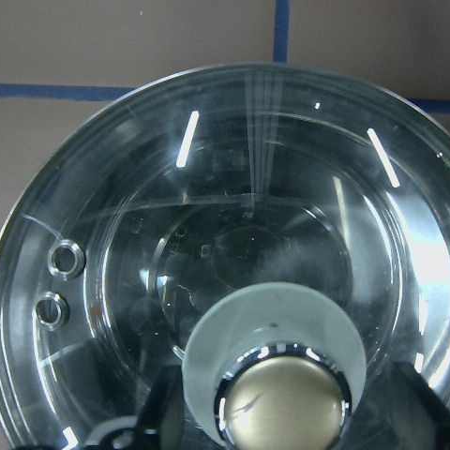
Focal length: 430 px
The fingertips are 16.9 centimetres off the countertop.
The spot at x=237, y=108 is 11.8 centimetres above the countertop.
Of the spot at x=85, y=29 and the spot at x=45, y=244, the spot at x=45, y=244 is higher.
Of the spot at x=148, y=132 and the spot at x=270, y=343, the spot at x=148, y=132 is lower.
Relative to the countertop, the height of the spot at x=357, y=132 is 11.7 centimetres.
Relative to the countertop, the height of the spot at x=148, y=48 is 0.0 centimetres.
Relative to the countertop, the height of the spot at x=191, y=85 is 13.2 centimetres.
